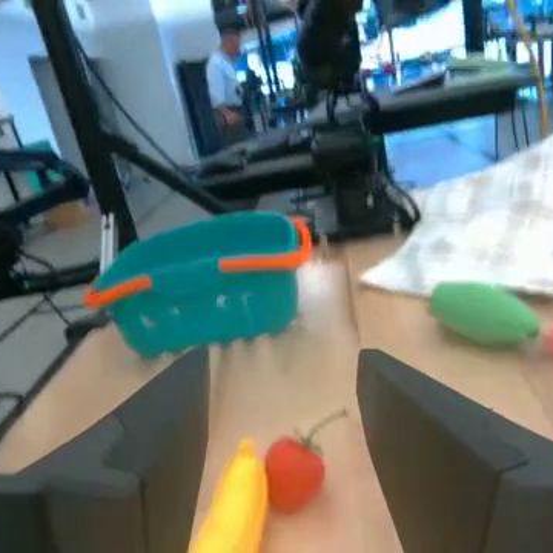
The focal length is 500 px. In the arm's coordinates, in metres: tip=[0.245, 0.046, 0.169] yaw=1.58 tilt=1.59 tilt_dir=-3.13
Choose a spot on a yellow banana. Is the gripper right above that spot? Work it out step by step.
Yellow banana: pixel (232, 530)
Where the gripper would land: below the image
Offset right in the image ≈ -0.053 m
Offset up in the image ≈ 0.105 m
Image right, in the arm's axes = (cos(yaw), sin(yaw)) = (cos(1.58), sin(1.58)) = (-0.009, 1.000)
Image up, in the arm's axes = (-sin(yaw), cos(yaw)) = (-1.000, -0.009)
Move = offset right · image right + offset up · image up = -0.053 · (-0.009, 1.000) + 0.105 · (-1.000, -0.009) = (-0.105, -0.054) m
Goal = tip + move = (0.245, 0.046) + (-0.105, -0.054) = (0.140, -0.008) m
Distance to move = √((-0.105)² + (-0.054)²) = 0.118 m
Lined up (within 0.02 m)? 0.118 ≥ 0.02, so no
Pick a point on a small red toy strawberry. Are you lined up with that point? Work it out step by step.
Small red toy strawberry: pixel (294, 460)
Where the gripper would land: below the image
Offset right in the image ≈ -0.016 m
Offset up in the image ≈ 0.151 m
Image right, in the arm's axes = (cos(yaw), sin(yaw)) = (cos(1.58), sin(1.58)) = (-0.009, 1.000)
Image up, in the arm's axes = (-sin(yaw), cos(yaw)) = (-1.000, -0.009)
Move = offset right · image right + offset up · image up = -0.016 · (-0.009, 1.000) + 0.151 · (-1.000, -0.009) = (-0.151, -0.017) m
Goal = tip + move = (0.245, 0.046) + (-0.151, -0.017) = (0.094, 0.029) m
Distance to move = √((-0.151)² + (-0.017)²) = 0.152 m
Lined up (within 0.02 m)? 0.152 ≥ 0.02, so no
